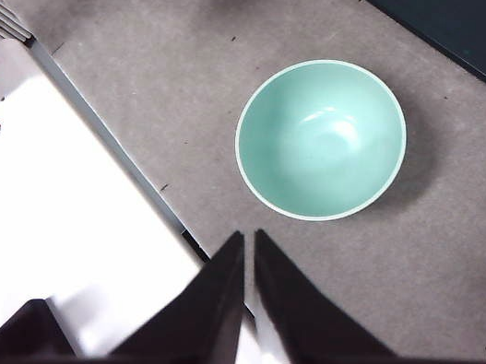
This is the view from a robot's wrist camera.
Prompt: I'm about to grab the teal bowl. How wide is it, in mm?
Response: 118

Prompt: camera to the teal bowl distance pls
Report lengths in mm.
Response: 348

